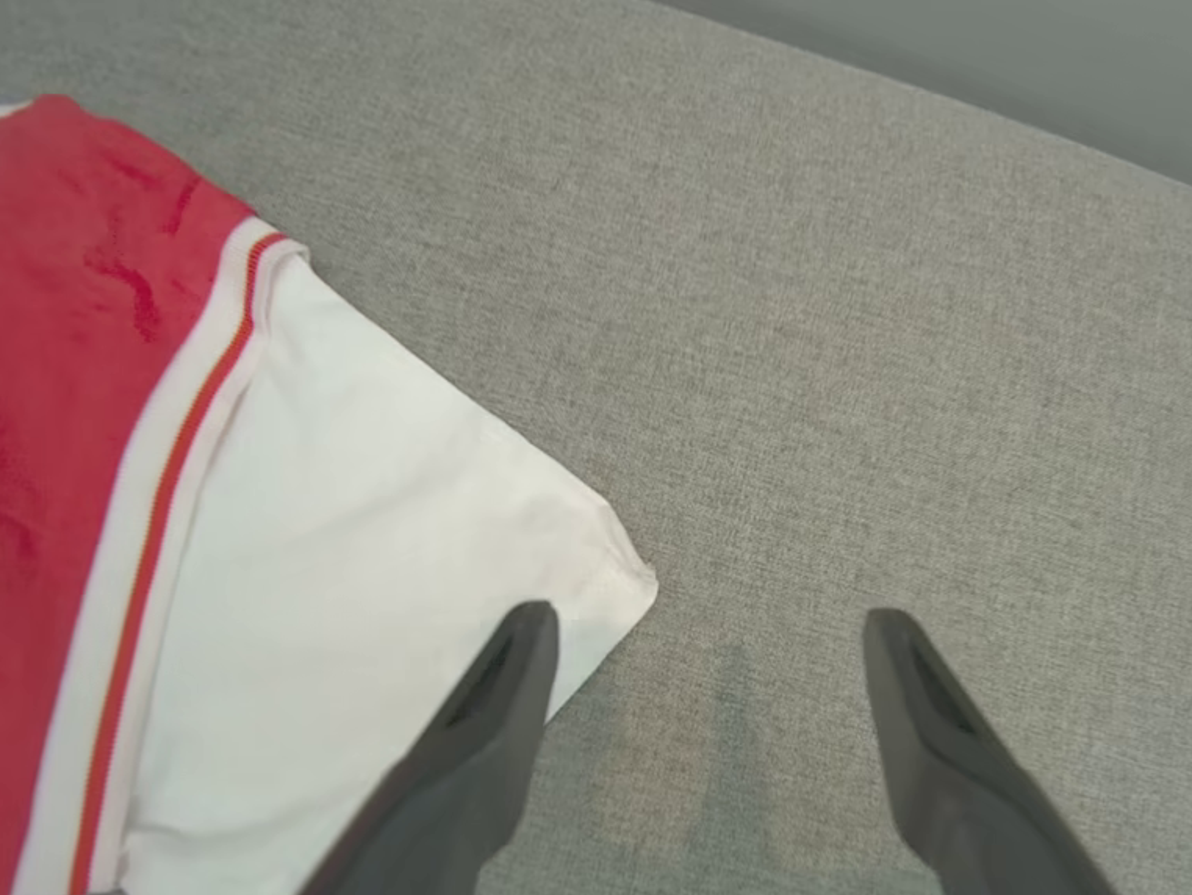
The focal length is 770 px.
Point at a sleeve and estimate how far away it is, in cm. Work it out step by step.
Position in the image: (391, 520)
Opposite edges: (120, 870), (486, 411)
Apparent size = sqrt((486 - 120)**2 + (870 - 411)**2) = 587 px
Actual size ~ 13.5 cm
Distance = focal length * actual size / apparent size = 770 * 13.5 / 587 = 17.7 cm
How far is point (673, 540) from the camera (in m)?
0.20
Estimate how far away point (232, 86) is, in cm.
20.4
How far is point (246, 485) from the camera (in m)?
0.18
